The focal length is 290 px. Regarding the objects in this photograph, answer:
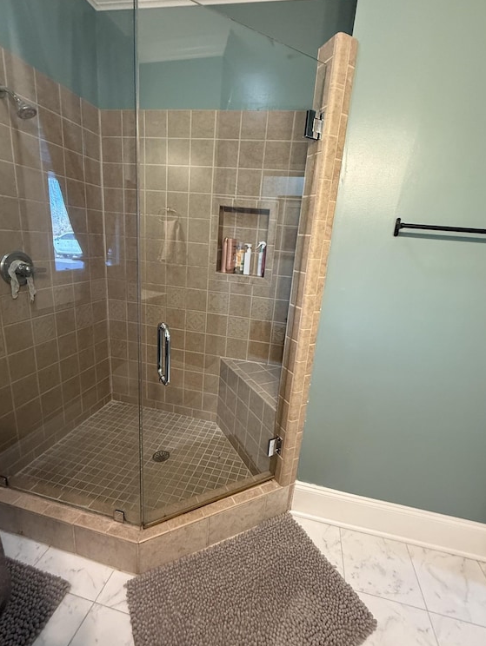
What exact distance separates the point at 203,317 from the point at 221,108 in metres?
1.21

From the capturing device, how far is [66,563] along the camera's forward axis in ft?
3.92

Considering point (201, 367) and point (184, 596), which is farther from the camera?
point (201, 367)

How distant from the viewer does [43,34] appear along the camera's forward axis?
1.36 meters

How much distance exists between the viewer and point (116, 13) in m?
1.36

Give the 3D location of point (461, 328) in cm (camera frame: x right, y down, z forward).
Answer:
(85, 2, 112)

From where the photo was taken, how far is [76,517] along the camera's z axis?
1.20 m

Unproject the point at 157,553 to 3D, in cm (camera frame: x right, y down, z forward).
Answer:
(-33, 91, 118)

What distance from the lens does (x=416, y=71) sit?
3.13 ft

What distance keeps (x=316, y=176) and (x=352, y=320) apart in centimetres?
58

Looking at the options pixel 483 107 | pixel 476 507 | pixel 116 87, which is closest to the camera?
pixel 483 107

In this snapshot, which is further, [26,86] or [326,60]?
[26,86]

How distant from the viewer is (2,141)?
127 cm

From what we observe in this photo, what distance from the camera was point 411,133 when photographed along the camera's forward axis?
3.27 ft

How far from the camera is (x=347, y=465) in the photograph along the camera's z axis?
53.8 inches

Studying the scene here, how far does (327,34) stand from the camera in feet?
4.81

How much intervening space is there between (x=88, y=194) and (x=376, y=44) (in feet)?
5.09

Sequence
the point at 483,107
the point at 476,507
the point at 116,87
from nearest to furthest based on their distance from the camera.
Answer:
the point at 483,107
the point at 476,507
the point at 116,87

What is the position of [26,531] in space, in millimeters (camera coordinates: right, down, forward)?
(-910, 879, 1268)

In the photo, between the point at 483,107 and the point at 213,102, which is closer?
the point at 483,107

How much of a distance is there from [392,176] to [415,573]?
1610 mm

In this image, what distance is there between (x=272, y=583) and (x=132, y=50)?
248cm

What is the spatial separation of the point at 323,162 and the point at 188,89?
110 centimetres
